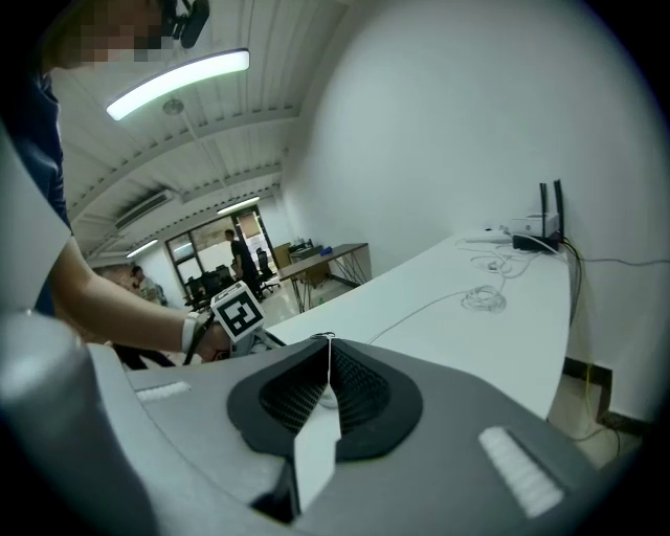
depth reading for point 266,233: 4.18 m
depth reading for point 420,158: 0.79 m
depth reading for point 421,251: 1.09 m
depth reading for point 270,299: 3.07 m
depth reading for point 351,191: 1.54 m
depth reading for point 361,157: 1.21 m
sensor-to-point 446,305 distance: 0.33 m
